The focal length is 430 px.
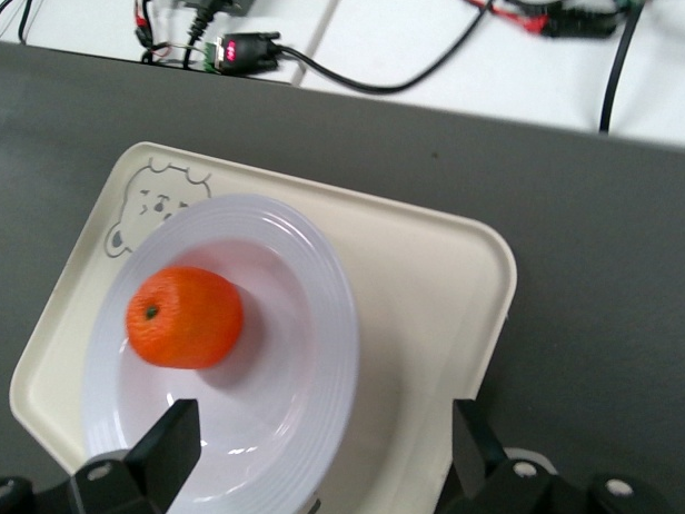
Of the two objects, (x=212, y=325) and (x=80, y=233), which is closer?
(x=212, y=325)

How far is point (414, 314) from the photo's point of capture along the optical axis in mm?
253

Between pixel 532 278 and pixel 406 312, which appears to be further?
pixel 406 312

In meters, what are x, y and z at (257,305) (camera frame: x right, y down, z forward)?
(-0.059, 0.033, 0.297)

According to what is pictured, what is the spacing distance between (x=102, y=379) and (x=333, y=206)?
0.693ft

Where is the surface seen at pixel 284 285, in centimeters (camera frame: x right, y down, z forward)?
(-3.8, 1.9, 28.3)

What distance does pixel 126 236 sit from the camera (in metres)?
0.384

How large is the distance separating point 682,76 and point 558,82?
2.42 inches

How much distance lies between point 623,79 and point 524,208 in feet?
0.320

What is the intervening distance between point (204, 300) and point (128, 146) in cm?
25.0

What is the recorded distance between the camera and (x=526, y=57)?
0.913ft

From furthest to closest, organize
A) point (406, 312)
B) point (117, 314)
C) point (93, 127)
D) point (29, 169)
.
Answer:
point (29, 169)
point (93, 127)
point (117, 314)
point (406, 312)

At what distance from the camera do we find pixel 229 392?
29.4 centimetres

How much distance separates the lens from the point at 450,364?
23.6 cm

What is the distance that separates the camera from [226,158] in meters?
0.361

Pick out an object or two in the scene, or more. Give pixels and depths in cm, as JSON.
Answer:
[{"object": "tray", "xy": [432, 283], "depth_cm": 25.4}, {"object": "plate", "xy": [287, 327], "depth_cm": 28.2}]

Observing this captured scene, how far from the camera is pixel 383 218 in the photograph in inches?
10.99

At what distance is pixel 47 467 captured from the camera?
1.151 ft
